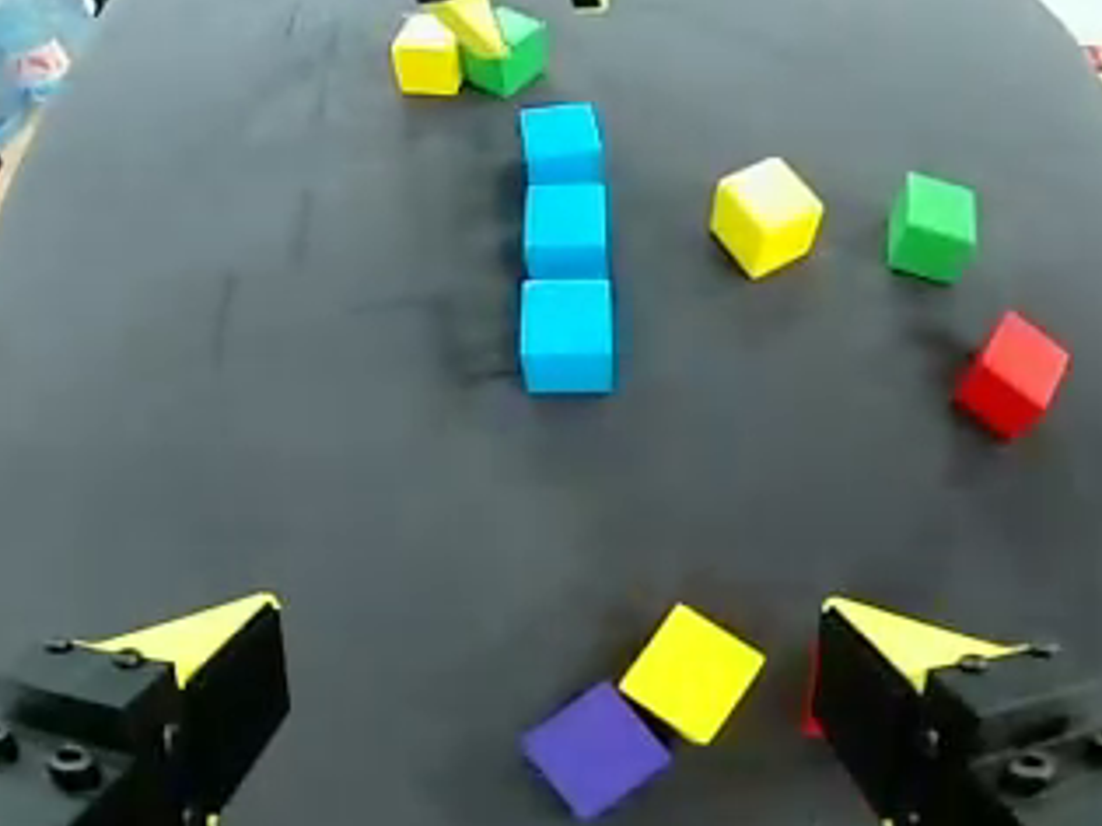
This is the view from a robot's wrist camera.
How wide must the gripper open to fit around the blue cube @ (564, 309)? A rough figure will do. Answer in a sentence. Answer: For the blue cube @ (564, 309), the width is 3 cm.
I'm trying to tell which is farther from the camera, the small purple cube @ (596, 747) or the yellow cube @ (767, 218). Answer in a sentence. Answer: Of the small purple cube @ (596, 747) and the yellow cube @ (767, 218), the one with the larger depth is the yellow cube.
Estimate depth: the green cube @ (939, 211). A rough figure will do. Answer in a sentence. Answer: In this image, the depth of the green cube @ (939, 211) is roughly 26 cm.
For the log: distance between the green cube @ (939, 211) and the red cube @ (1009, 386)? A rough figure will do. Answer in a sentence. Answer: In the real scene, the green cube @ (939, 211) and the red cube @ (1009, 386) are separated by 8 cm, point to point.
